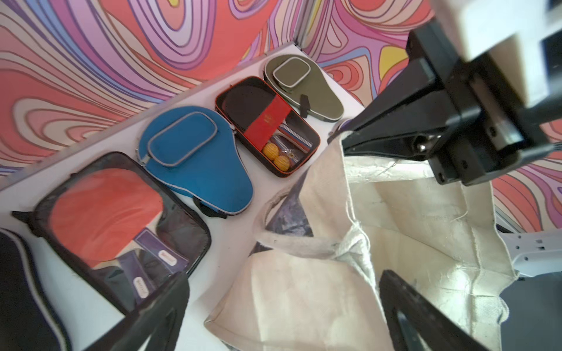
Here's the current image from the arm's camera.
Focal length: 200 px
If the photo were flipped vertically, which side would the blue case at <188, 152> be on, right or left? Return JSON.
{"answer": "left"}
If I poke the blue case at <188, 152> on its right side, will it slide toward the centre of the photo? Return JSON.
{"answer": "no"}
